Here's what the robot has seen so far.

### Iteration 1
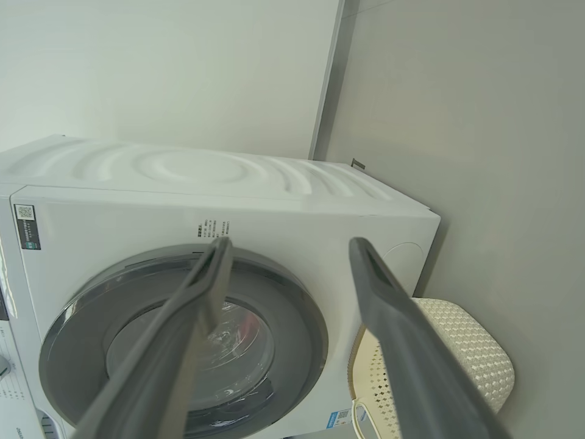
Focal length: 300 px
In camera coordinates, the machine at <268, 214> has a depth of 43 centimetres.

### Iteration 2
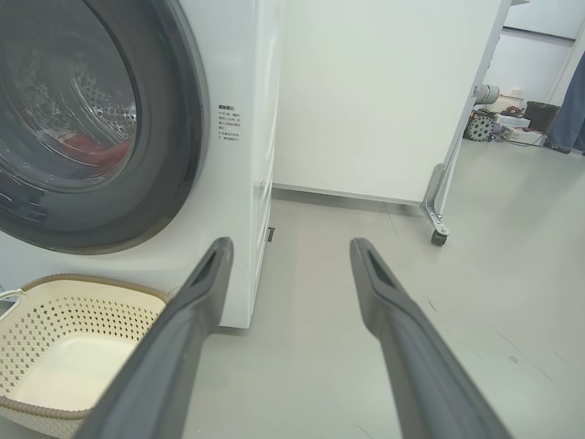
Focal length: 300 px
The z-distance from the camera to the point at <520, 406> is 55 centimetres.
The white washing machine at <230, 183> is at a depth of 42 centimetres.
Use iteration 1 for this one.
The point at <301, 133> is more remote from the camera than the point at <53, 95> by 28 centimetres.

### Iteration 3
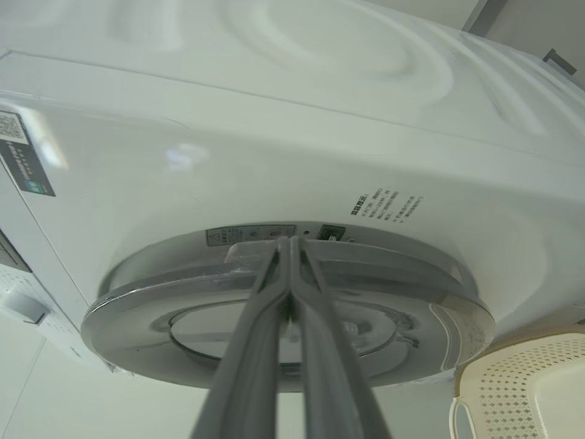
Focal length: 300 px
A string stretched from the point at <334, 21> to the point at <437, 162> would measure 12 centimetres.
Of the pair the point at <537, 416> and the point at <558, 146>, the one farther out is the point at <537, 416>.

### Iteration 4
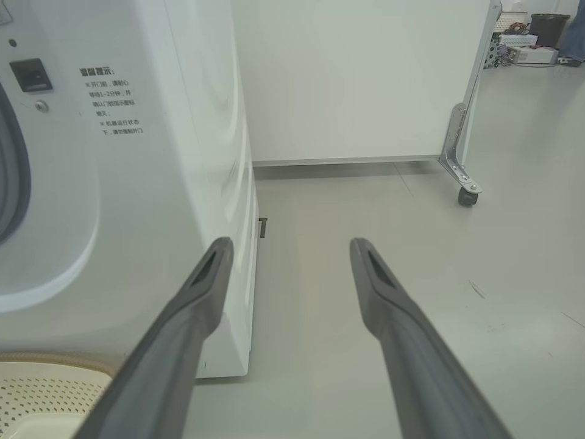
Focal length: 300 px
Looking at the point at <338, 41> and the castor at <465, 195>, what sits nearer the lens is the point at <338, 41>.
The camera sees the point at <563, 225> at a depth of 74 centimetres.
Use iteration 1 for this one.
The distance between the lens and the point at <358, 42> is 93 centimetres.
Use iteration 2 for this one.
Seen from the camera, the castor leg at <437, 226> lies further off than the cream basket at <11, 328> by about 55 centimetres.
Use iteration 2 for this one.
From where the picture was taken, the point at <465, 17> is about 77 centimetres away.
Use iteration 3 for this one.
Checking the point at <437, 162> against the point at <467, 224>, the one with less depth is the point at <437, 162>.
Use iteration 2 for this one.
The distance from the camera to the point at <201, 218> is 45 centimetres.
